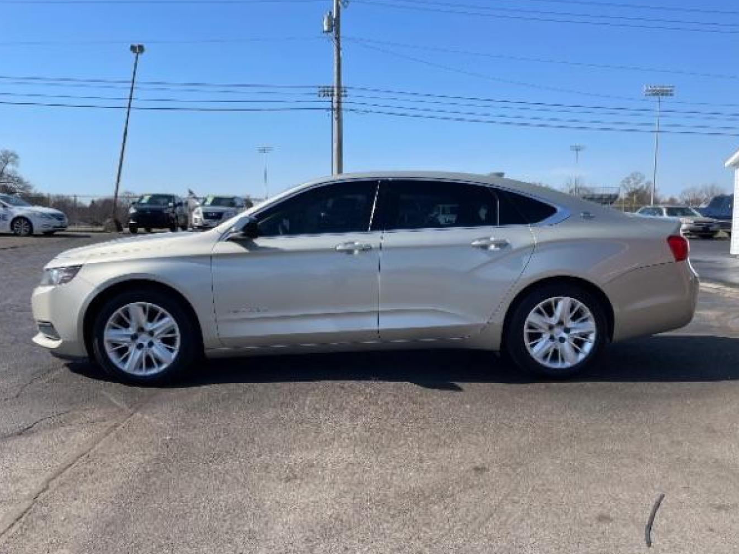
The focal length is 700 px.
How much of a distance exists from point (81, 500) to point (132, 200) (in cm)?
4041

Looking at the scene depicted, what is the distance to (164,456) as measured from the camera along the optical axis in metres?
4.04

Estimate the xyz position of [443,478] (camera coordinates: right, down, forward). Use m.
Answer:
(0.40, 1.07, 3.72)

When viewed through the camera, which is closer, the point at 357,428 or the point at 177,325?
the point at 357,428

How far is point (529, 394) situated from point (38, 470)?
328 cm

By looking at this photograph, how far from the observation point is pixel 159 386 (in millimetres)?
5409

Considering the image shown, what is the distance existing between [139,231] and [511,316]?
3158 centimetres

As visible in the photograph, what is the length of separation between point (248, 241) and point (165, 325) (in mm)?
903

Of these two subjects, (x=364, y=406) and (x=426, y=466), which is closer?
(x=426, y=466)

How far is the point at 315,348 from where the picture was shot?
5.48 m

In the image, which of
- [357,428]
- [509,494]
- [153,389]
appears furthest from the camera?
[153,389]

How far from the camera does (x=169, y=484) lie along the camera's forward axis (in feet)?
12.0

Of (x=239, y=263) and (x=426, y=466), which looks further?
(x=239, y=263)

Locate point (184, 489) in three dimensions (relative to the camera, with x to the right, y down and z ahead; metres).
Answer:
(-0.96, 1.10, 3.61)

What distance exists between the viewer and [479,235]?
18.0ft

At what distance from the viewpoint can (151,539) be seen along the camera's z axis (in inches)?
123

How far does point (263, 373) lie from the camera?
18.9 ft

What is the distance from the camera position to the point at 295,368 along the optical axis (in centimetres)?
590

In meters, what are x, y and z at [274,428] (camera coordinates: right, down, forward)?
(-0.61, 0.97, 4.47)

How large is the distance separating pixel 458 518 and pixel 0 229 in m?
28.2

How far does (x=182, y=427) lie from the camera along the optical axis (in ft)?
14.8

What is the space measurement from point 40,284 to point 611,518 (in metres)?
4.62

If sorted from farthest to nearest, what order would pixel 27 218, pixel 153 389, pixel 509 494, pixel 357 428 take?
pixel 27 218 > pixel 153 389 > pixel 357 428 > pixel 509 494
